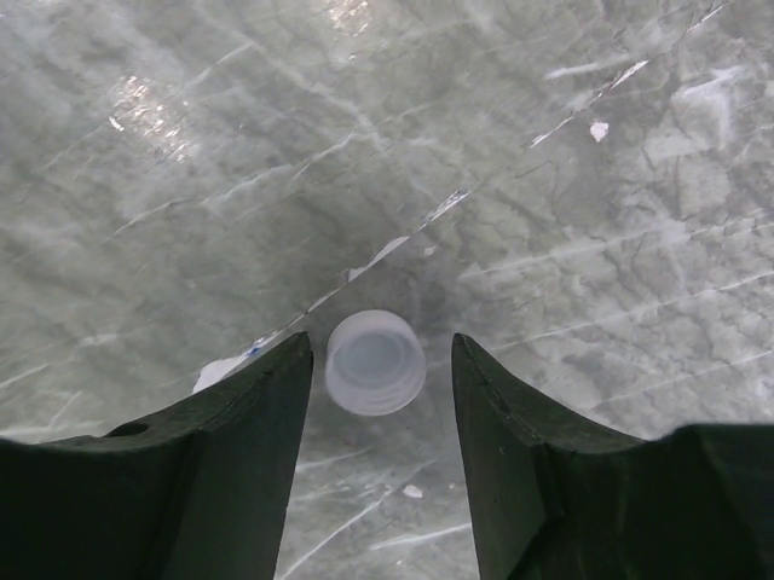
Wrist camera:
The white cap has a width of 0.032 meters.
